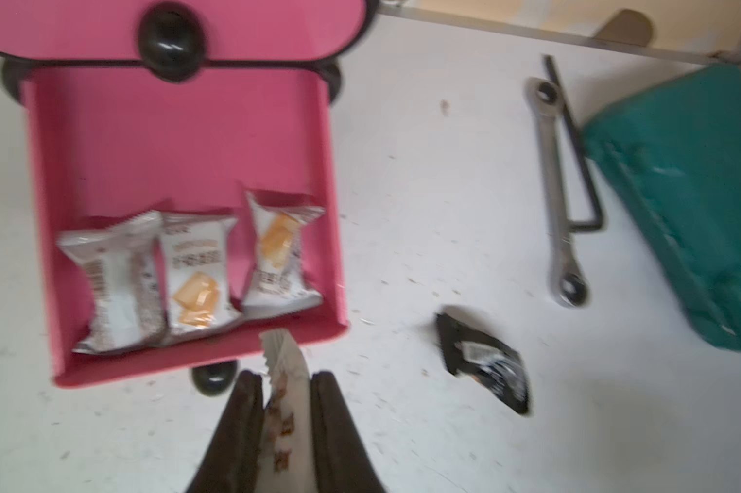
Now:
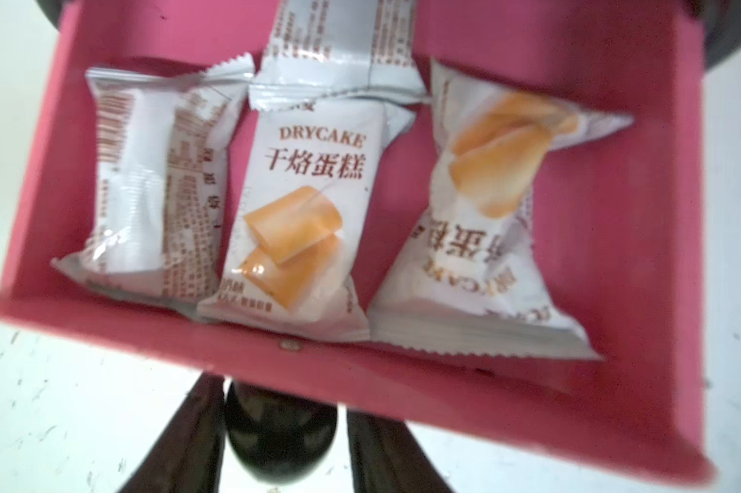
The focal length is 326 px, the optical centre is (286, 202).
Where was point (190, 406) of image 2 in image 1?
on the gripper
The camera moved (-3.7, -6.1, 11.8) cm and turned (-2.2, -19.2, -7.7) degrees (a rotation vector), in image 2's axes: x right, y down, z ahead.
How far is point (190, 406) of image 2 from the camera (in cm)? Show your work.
Match in image 1: it moves with the camera, so can't triangulate
Depth ≈ 7.7 cm
